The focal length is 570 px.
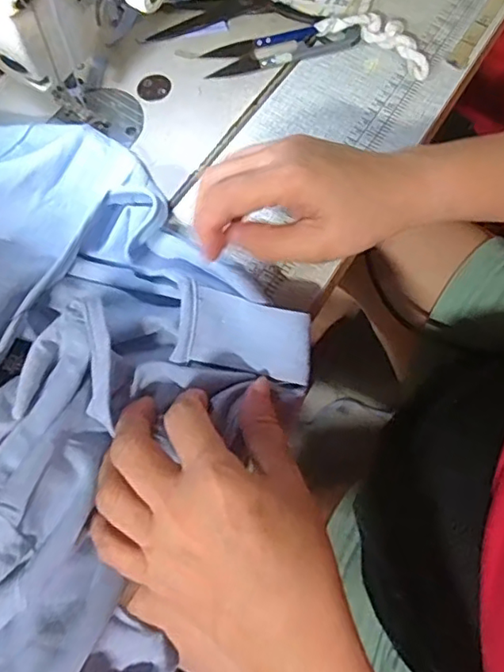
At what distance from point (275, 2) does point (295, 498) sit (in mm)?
358

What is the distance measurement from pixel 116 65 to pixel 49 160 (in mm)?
121

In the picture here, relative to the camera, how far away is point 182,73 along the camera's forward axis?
1.321 feet

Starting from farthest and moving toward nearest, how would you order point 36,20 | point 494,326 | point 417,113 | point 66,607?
point 494,326 → point 417,113 → point 66,607 → point 36,20

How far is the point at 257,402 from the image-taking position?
31.5 cm

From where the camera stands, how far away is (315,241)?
28.9 centimetres

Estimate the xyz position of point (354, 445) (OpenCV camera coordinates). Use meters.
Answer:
(0.183, 0.171, 1.038)

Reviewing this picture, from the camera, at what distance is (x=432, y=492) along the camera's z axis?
14.85 inches

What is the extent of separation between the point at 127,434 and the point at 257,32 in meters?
0.305

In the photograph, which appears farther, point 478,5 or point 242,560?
point 478,5

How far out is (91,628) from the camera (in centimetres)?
29.6

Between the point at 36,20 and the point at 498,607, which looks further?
the point at 498,607

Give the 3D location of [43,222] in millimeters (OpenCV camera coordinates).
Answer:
(-123, -73, 347)

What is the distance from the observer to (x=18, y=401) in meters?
0.302

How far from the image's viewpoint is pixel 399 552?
41.0 centimetres

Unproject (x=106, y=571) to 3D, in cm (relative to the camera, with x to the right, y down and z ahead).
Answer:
(-6.5, 10.2, 30.6)

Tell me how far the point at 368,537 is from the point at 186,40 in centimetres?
39.2

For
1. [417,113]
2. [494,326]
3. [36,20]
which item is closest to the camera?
[36,20]

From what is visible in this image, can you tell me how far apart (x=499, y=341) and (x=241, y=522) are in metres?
0.300

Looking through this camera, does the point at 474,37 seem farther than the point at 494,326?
No

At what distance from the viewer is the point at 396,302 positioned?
54.8 cm

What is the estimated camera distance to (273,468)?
0.295 m
